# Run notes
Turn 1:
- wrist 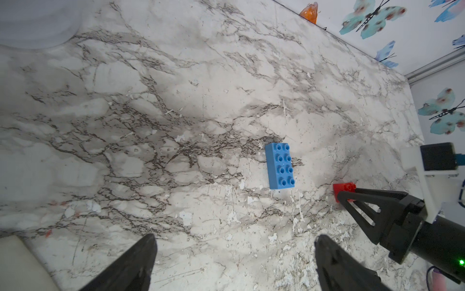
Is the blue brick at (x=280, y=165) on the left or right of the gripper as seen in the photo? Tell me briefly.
My answer: right.
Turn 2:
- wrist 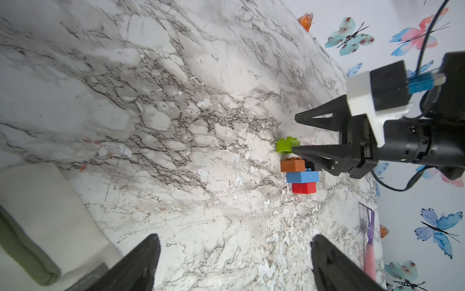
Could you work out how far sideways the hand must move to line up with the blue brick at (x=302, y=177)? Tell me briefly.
That's 0.120 metres to the right.
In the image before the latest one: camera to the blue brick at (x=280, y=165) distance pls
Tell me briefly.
The blue brick at (x=280, y=165) sits about 0.240 metres away.
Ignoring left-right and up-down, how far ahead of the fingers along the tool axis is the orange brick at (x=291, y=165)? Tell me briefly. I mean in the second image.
I'd say 0.184 metres.
